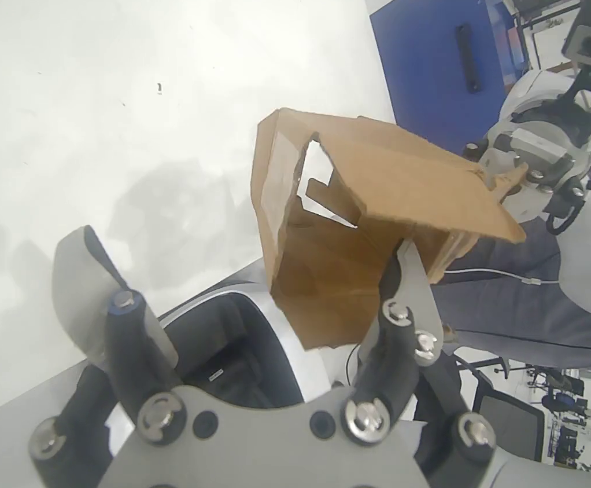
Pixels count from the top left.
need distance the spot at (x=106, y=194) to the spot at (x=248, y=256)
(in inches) 6.5 inches
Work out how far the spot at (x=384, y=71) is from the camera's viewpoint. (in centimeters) 65.7 centimeters
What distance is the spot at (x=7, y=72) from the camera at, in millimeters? 174 millimeters
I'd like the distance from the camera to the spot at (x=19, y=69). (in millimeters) 179 millimeters
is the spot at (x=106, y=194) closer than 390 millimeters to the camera yes
